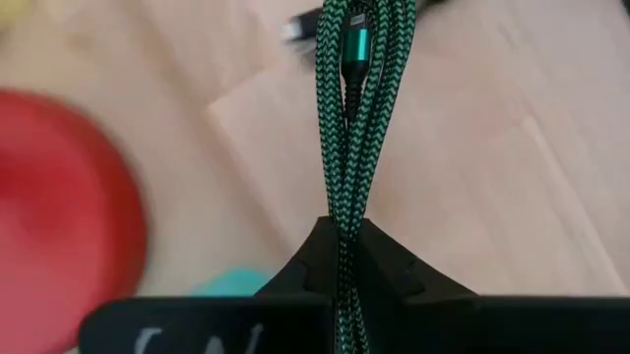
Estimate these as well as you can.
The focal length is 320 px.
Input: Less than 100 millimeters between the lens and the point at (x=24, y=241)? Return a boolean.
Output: false
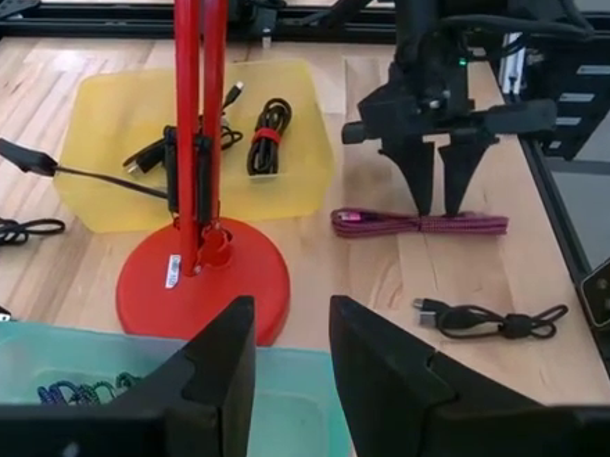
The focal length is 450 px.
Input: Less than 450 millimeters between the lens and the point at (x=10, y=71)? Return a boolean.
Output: false
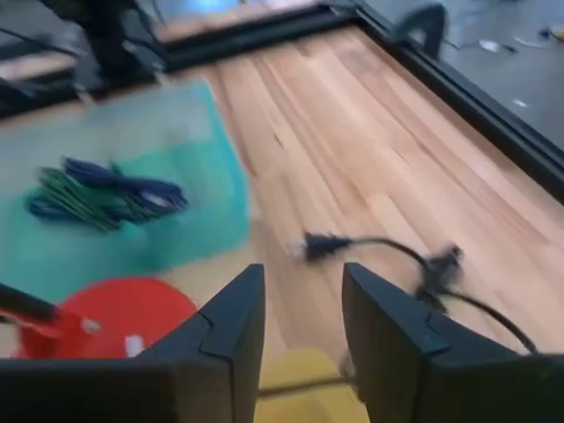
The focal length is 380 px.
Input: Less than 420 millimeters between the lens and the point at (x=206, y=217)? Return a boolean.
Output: true
